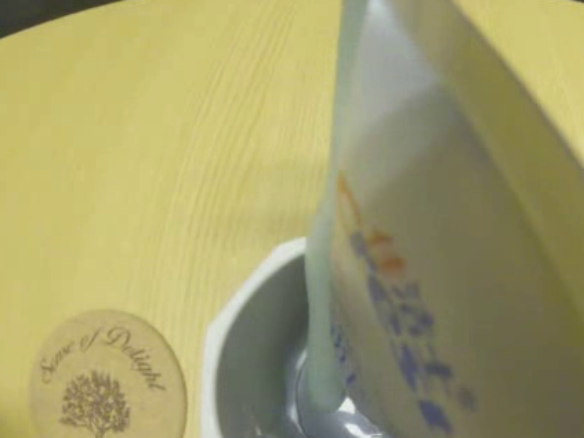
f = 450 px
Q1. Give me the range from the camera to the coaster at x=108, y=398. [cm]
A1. 17.6cm

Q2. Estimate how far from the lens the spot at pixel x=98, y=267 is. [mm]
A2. 212mm

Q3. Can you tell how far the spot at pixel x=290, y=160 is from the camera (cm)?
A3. 22.2cm

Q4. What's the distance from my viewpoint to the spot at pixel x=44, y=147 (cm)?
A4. 26.9cm

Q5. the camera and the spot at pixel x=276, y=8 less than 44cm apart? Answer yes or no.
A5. yes

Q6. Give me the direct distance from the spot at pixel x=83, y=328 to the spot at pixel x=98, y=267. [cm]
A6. 3.5cm

